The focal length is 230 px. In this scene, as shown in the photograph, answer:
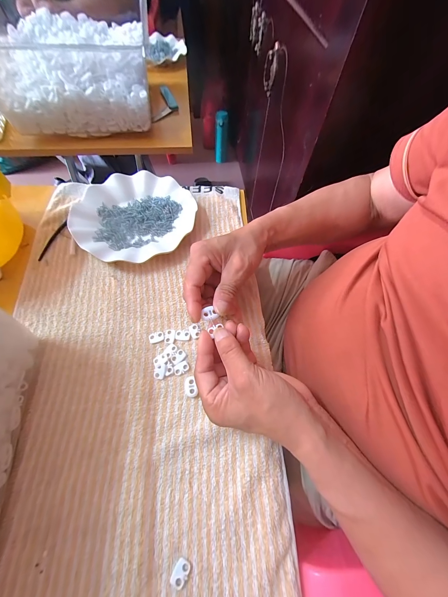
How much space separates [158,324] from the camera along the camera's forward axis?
0.305 m

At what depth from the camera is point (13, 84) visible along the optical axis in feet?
1.336

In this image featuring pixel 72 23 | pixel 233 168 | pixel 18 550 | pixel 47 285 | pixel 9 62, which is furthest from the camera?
pixel 233 168

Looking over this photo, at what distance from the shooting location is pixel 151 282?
1.086ft

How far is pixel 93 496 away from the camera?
0.736 ft

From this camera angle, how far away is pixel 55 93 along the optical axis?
40.0 cm

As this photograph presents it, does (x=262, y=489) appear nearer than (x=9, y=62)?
Yes

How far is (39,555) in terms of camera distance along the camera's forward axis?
0.668ft

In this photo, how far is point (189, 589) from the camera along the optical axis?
0.199 meters

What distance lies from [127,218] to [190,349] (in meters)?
0.235

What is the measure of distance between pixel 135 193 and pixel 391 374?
0.433 meters

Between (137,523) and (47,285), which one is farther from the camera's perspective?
(47,285)

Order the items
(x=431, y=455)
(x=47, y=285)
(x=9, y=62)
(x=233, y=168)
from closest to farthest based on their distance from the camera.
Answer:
(x=431, y=455)
(x=47, y=285)
(x=9, y=62)
(x=233, y=168)

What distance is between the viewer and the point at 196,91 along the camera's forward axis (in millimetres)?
1219

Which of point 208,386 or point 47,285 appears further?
point 47,285

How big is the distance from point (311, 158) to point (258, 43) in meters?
0.713

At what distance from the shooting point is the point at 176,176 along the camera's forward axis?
1156 millimetres

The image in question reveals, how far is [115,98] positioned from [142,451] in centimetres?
56.4

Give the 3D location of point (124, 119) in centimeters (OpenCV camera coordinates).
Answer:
(-19.6, -35.0, 45.4)

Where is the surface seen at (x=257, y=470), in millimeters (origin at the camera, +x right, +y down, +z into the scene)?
(34, 175, 236)

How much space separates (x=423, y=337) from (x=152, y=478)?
281mm

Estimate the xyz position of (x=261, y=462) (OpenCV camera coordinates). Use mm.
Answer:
(39, 169, 238)

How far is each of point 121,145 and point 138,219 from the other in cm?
22.9
